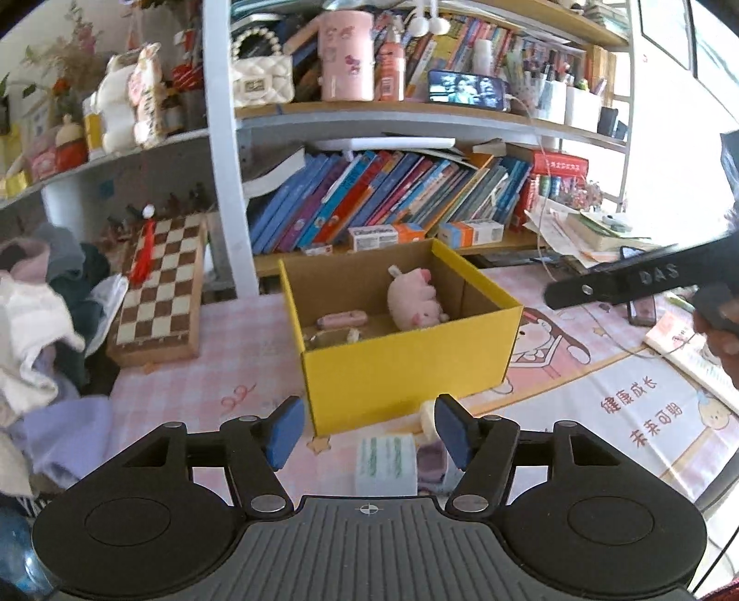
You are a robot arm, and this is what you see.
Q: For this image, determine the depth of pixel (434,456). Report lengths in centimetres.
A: Approx. 28.0cm.
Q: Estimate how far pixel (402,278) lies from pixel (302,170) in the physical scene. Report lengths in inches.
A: Approx. 11.7in.
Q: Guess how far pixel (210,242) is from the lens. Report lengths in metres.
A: Approx. 0.600m.
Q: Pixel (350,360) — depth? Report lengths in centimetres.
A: Approx. 30.1cm.
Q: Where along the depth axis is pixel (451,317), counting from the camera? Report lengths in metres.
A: Approx. 0.493m.
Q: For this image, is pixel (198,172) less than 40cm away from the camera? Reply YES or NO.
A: NO.
